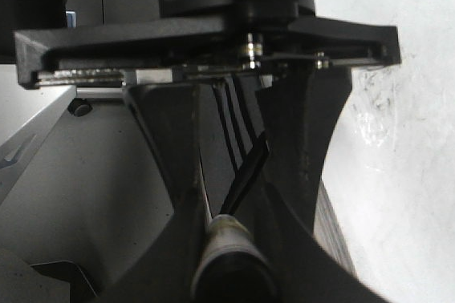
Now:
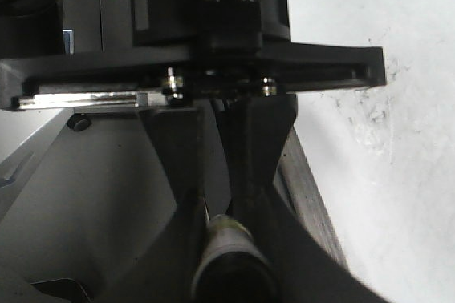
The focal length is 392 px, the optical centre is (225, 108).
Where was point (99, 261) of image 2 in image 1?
[99, 245]
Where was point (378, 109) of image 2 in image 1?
[383, 96]
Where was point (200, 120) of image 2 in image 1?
moved
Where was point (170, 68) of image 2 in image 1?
moved
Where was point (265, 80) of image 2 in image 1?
moved
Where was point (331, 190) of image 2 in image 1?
[333, 176]
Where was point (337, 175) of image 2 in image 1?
[339, 161]
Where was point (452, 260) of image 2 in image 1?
[453, 247]
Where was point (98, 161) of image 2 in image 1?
[98, 146]
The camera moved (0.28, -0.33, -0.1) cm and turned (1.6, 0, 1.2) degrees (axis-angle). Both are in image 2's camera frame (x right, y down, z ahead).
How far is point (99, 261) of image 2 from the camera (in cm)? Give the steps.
Same point in image 1: (99, 245)
Lens distortion: small
Corrected for the turn = (99, 245) rotated by (-1.6, 0, -1.2) degrees = (101, 260)
Disparity in x = 101 - 99 = 2 px, too small to triangulate
Depth by eye ~ 105.8 cm
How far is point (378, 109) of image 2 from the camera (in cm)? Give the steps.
Same point in image 1: (383, 96)
Lens distortion: small
Corrected for the turn = (383, 96) rotated by (-1.6, 0, -1.2) degrees = (383, 104)
Disparity in x = 383 - 378 = 5 px, too small to triangulate
Depth by eye ~ 27.7 cm
